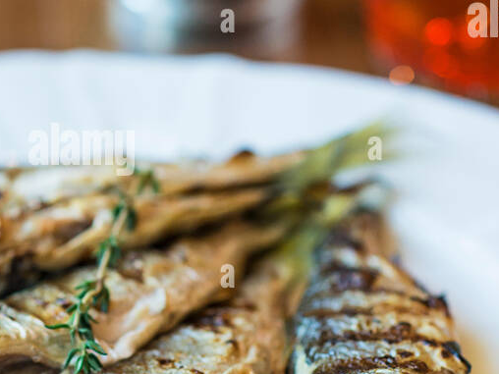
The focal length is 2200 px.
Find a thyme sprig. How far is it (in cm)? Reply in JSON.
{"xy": [95, 286], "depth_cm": 55.7}
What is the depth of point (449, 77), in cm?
72.3
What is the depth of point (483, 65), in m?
0.713
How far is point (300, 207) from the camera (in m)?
0.623
